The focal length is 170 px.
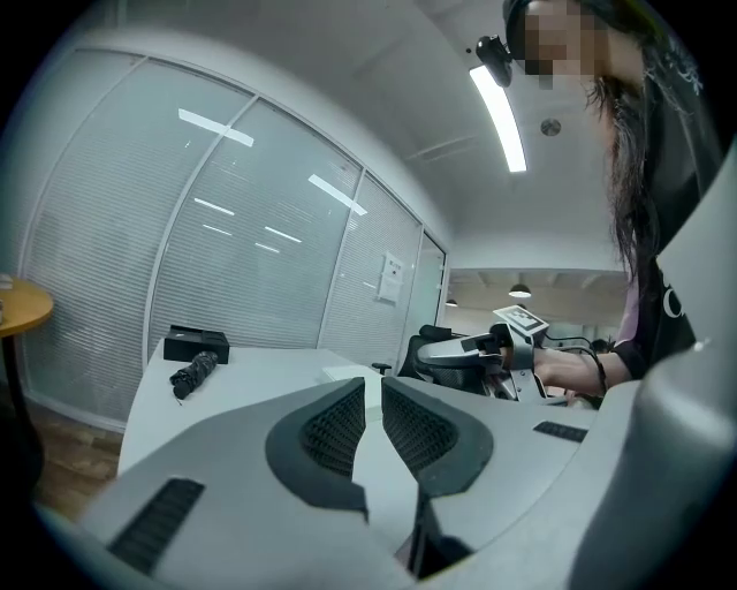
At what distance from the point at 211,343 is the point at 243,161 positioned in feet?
3.254

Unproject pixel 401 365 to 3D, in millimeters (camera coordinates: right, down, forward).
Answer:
(379, 843, 1938)

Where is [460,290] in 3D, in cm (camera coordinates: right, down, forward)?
(265.0, -9.6, 472.5)

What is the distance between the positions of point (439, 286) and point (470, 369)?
259.3 centimetres

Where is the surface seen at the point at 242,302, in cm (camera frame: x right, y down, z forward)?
(-69.5, 4.5, 83.2)

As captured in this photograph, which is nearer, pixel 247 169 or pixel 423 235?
pixel 247 169

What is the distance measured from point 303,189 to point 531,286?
5.533 metres

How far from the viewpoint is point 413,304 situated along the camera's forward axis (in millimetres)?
2050

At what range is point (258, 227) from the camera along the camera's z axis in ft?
2.817

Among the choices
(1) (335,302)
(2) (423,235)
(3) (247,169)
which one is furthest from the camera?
(2) (423,235)

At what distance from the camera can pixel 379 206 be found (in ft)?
5.007

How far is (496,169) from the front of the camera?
184.1 centimetres

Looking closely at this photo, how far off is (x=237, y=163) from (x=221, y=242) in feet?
1.580

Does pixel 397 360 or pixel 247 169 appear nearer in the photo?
pixel 247 169

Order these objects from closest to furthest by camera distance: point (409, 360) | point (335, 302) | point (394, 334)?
point (335, 302) → point (409, 360) → point (394, 334)

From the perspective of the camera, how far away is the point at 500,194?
2220 mm

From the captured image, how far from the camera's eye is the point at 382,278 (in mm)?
1614

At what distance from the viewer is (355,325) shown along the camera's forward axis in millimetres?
1421

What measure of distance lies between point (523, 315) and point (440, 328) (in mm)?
1509

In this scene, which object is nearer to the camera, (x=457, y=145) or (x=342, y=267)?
(x=342, y=267)

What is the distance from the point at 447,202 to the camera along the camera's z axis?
253.9cm

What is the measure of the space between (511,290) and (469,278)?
1.383 meters

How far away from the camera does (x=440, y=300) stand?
8.437 ft
